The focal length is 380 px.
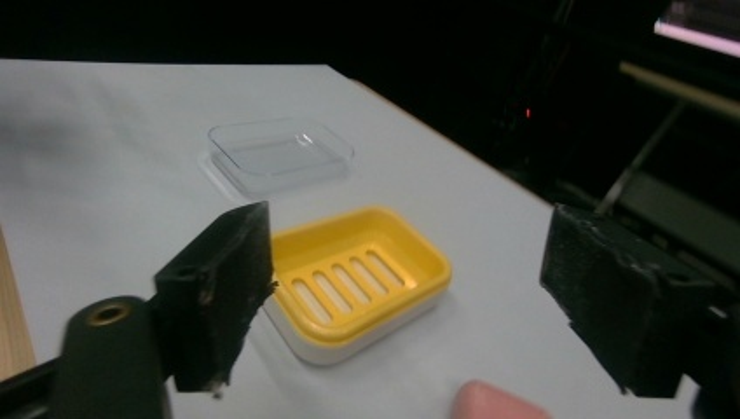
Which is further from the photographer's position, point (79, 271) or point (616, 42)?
point (616, 42)

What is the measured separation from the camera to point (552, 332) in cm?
30.7

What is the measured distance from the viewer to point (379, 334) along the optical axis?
243mm

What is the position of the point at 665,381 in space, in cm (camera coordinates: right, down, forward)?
(5.4, 3.1, 6.8)

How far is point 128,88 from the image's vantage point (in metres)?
0.447

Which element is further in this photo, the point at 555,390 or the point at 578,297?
the point at 555,390

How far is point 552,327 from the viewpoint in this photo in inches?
12.28

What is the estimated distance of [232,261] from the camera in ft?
0.241

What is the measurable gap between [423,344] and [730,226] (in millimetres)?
1843

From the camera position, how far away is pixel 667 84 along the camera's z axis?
1.093 meters

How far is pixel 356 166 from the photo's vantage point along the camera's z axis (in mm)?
440

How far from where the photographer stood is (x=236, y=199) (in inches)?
13.27

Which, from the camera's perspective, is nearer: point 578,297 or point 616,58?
point 578,297

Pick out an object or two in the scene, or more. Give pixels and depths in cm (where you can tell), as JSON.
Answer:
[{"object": "yellow slotted soap dish", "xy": [353, 280], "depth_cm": 28.3}, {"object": "pink soap bar", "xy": [500, 402], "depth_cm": 21.0}, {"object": "clear plastic lid", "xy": [281, 152]}]

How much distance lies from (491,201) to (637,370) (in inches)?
15.87

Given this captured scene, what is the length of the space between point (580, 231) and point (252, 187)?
0.317 metres

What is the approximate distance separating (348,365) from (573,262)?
0.607ft

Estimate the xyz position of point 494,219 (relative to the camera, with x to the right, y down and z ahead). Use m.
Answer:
(0.141, 0.011, 0.427)
